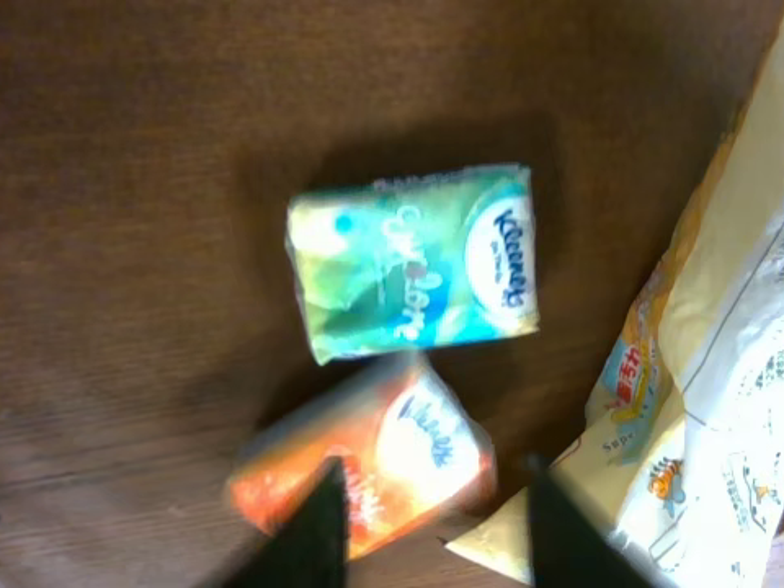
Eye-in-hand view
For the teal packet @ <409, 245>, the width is 7.3 cm.
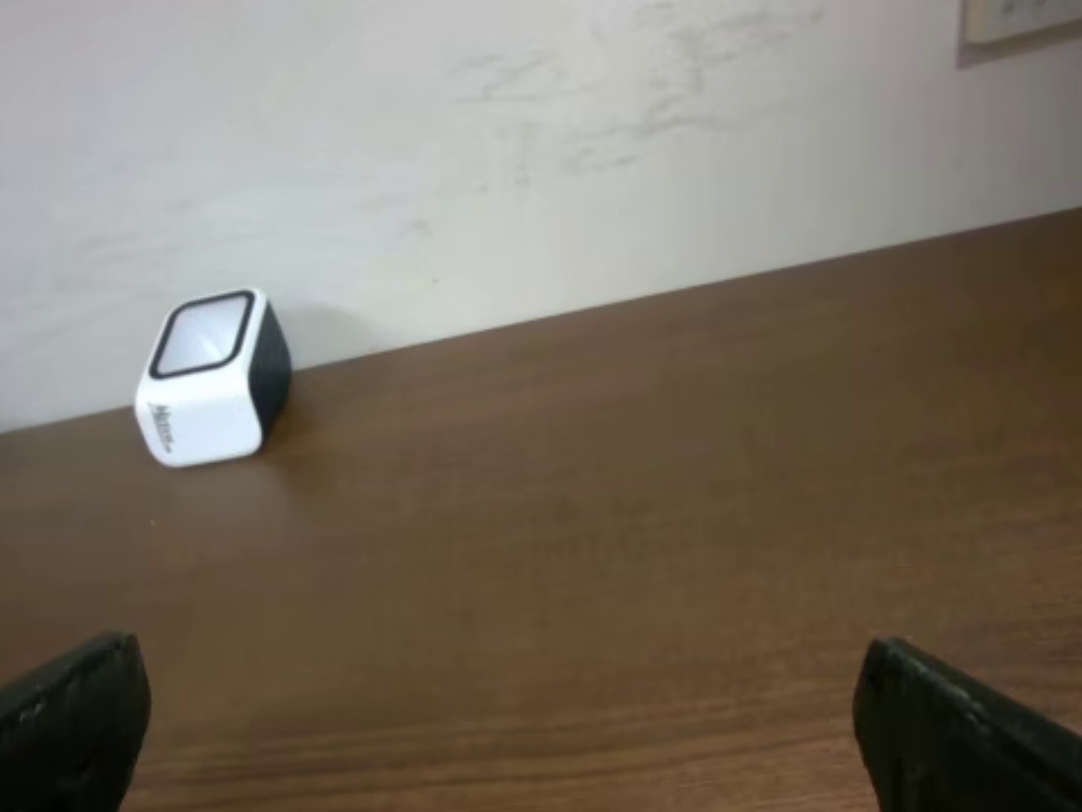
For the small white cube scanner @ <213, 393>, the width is 11.5 cm.
